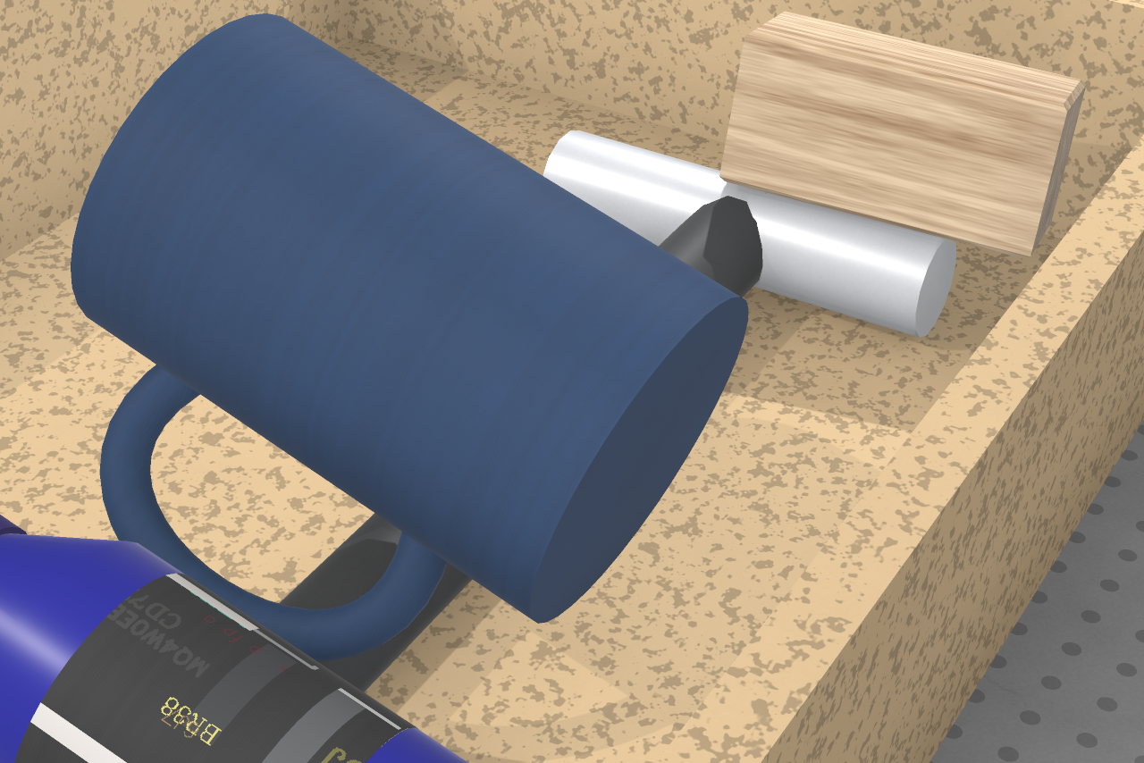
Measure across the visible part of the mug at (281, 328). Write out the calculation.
Actual span ≈ 12.2 cm
Endpoints: (82, 206), (629, 540)
Span in pixels = √((629 - 82)² + (540 - 206)²) = 641 px
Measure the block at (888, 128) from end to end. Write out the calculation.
Actual span ≈ 8.5 cm
Endpoints: (736, 90), (1064, 172)
Span in pixels = √((1064 - 736)² + (172 - 90)²) = 338 px
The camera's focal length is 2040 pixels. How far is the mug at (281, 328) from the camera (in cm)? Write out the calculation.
Depth = focal length × actual span / span in pixels = 2040 × 12.2 / 641 = 38.8 cm
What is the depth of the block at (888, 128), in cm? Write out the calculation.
Depth = focal length × actual span / span in pixels = 2040 × 8.5 / 338 = 51.3 cm
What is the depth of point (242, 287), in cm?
36.4
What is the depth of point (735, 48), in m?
0.59
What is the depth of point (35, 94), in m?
0.54
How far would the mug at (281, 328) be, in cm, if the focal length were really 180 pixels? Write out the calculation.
Depth = focal length × actual span / span in pixels = 180 × 12.2 / 641 = 3.4 cm
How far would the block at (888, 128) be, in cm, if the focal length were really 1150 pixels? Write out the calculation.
Depth = focal length × actual span / span in pixels = 1150 × 8.5 / 338 = 28.9 cm
